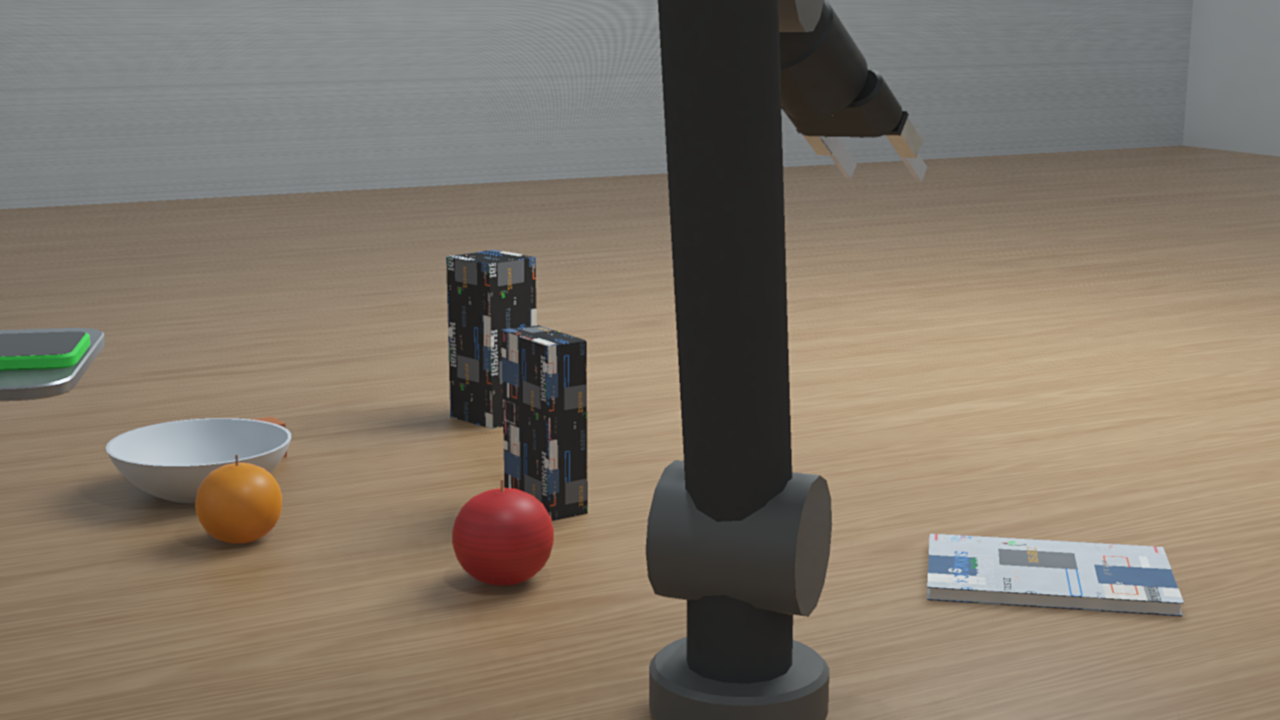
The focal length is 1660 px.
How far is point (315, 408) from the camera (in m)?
1.922
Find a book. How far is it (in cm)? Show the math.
Pixel: (1052, 575)
Opposite edges: (928, 566), (1175, 582)
Apparent size = sqrt((1175 - 928)**2 + (582 - 566)**2) = 248 px
True size ~ 19.5 cm
Depth = focal length * true size / apparent size = 1660 * 19.5 / 248 = 130.5 cm
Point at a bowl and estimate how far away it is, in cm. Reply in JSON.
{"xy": [194, 450], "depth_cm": 166.3}
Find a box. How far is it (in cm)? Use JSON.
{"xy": [546, 418], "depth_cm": 149.6}
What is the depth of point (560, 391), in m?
1.494
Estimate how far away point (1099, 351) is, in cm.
222.4
